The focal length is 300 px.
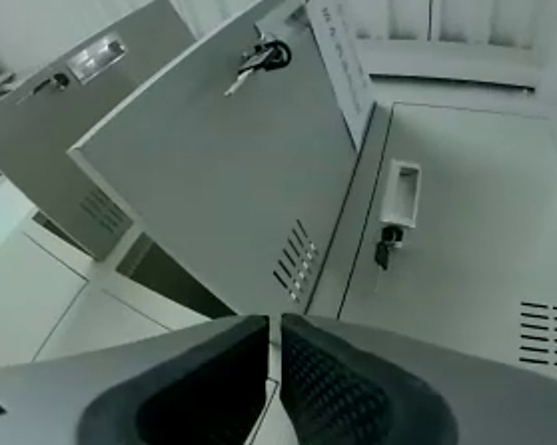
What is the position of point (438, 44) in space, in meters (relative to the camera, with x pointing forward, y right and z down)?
(1.203, 0.795, -0.841)

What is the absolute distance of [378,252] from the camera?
305 mm

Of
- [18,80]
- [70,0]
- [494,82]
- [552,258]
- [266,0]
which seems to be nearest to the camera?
[266,0]

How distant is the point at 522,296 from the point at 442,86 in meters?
1.287

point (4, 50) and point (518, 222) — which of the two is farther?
point (4, 50)

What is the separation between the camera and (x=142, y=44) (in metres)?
0.428

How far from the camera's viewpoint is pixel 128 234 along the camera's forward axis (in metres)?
0.425

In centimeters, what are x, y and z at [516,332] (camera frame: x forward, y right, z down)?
(24.3, 22.2, 11.3)

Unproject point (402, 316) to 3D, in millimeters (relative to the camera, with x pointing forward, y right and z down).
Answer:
(282, 119, 94)

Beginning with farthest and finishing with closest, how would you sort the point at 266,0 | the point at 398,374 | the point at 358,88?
the point at 358,88
the point at 266,0
the point at 398,374

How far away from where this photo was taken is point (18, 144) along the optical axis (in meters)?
0.306

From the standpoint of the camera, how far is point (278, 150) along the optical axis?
25.0 centimetres

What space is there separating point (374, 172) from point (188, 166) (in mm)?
293

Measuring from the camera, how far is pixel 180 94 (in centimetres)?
16.0

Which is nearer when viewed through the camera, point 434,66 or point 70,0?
point 434,66

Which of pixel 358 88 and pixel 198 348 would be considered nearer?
pixel 198 348

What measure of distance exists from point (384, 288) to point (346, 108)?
9.00 inches

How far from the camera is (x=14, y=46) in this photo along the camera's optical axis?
2490 mm

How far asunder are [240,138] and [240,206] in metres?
0.049

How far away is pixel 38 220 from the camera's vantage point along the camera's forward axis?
0.511 meters

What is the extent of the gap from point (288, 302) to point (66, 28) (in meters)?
3.134

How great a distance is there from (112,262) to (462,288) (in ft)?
1.414

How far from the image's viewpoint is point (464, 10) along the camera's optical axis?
40.90 inches
